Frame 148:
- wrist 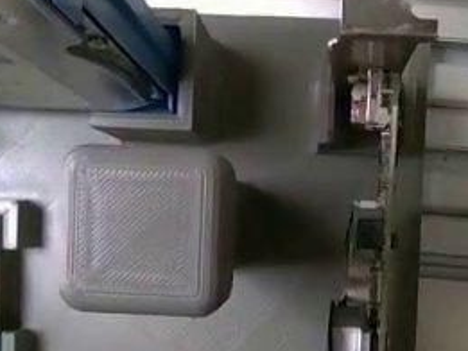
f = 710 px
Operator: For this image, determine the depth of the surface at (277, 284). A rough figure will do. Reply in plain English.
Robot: The surface at (277, 284) lies at roughly 10 inches from the camera.
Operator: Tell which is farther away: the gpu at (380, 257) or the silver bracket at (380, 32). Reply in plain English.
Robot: From the camera's viewpoint, the farther of the gpu at (380, 257) and the silver bracket at (380, 32) is the gpu.
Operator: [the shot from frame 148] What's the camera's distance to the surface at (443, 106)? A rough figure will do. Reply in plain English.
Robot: The scene depth at the surface at (443, 106) is 10 inches.
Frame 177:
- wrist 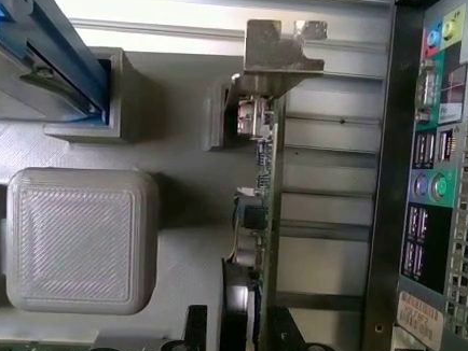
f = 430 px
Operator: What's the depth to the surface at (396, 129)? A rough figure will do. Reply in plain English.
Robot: The scene depth at the surface at (396, 129) is 9 inches.
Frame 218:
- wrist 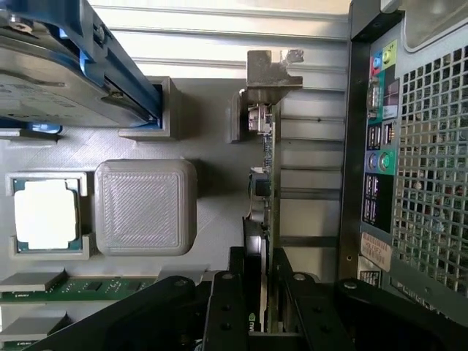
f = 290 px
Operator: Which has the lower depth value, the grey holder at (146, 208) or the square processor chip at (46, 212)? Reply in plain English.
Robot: Weighing the grey holder at (146, 208) against the square processor chip at (46, 212) for camera distance, the nearer is the grey holder.
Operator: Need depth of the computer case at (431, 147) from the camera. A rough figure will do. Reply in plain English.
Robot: In camera coordinates, the computer case at (431, 147) has a depth of 6 inches.
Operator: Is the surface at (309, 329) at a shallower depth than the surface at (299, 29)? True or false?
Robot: True.
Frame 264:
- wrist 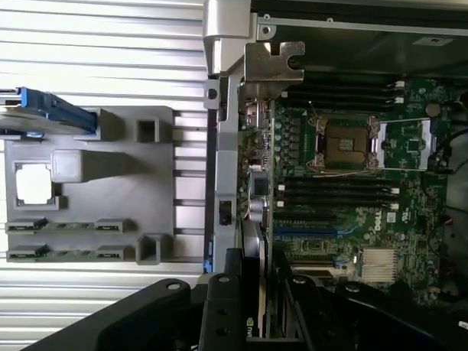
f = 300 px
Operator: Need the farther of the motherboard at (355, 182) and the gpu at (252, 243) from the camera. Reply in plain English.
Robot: As for the motherboard at (355, 182) and the gpu at (252, 243), the farther away is the motherboard.
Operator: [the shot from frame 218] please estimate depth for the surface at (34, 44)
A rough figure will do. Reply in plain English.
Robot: The camera sees the surface at (34, 44) at a depth of 3 inches.
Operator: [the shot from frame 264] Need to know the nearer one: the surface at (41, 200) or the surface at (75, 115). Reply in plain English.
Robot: Of the surface at (41, 200) and the surface at (75, 115), nearest the camera position is the surface at (75, 115).
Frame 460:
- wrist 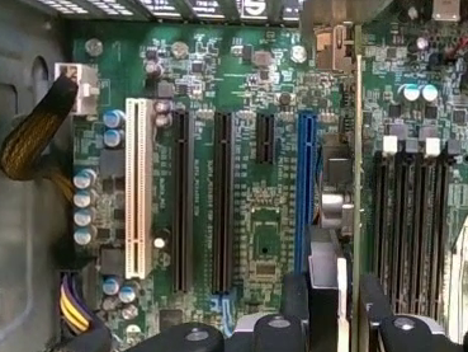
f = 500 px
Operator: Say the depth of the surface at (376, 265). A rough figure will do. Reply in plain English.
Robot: The depth of the surface at (376, 265) is 10 inches.
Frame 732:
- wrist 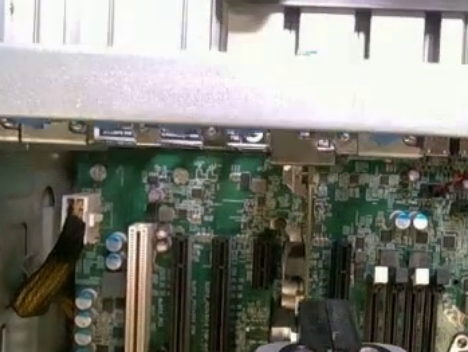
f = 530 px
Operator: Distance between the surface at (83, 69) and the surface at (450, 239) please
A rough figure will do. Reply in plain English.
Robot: The surface at (450, 239) lies at a distance from the surface at (83, 69) of about 8 inches.
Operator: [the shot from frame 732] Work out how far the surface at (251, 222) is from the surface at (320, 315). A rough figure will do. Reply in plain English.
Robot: The distance of the surface at (251, 222) from the surface at (320, 315) is about 5 inches.
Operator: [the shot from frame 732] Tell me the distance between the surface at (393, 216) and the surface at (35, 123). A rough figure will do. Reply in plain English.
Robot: The distance of the surface at (393, 216) from the surface at (35, 123) is about 7 inches.
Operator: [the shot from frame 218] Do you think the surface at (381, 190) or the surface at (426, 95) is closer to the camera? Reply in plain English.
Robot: When the surface at (381, 190) and the surface at (426, 95) are compared by distance to the camera, the closer is the surface at (426, 95).
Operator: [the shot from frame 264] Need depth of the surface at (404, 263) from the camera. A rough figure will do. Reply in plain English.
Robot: The surface at (404, 263) is at a depth of 16 inches.
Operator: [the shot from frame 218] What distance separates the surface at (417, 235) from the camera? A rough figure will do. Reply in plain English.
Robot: The surface at (417, 235) appears at a camera distance of 6 inches.
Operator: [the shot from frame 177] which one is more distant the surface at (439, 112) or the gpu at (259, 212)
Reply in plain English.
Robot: Out of the surface at (439, 112) and the gpu at (259, 212), the one further from the camera is the surface at (439, 112).
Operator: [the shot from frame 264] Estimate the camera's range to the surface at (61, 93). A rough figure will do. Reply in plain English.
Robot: Relative to the camera, the surface at (61, 93) sits at a depth of 16 inches.
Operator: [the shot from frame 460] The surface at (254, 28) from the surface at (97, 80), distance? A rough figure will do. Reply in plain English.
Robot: distance from the surface at (254, 28) to the surface at (97, 80) is roughly 3 inches
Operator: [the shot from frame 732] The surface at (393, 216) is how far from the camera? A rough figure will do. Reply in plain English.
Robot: The camera is separated from the surface at (393, 216) by 11 inches.
